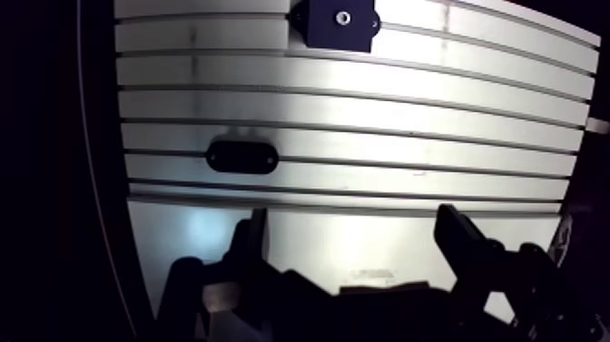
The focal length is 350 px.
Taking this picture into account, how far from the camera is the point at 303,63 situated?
448 millimetres

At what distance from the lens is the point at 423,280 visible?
583 mm

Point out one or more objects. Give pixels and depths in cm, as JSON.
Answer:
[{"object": "bolt", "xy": [342, 17], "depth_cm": 35.8}, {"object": "block", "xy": [322, 28], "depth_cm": 36.4}]

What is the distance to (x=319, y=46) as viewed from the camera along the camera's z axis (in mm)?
372

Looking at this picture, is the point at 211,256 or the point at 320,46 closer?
the point at 320,46

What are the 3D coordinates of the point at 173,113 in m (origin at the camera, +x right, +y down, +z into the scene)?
(-0.170, -0.088, 0.477)

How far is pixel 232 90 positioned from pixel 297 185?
6.62 inches

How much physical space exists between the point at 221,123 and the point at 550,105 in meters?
0.535

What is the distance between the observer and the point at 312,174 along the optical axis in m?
0.514

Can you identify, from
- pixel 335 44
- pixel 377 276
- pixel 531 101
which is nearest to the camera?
pixel 335 44

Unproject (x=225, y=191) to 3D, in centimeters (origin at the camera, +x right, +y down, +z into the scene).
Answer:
(-10.1, 2.6, 52.9)

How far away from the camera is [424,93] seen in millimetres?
460

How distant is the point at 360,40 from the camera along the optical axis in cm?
36.8

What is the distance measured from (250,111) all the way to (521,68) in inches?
16.59

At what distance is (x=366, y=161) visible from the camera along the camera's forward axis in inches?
20.03

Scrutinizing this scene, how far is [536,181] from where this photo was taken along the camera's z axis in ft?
1.681

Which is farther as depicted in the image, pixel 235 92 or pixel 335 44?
pixel 235 92

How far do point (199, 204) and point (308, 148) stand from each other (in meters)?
0.188
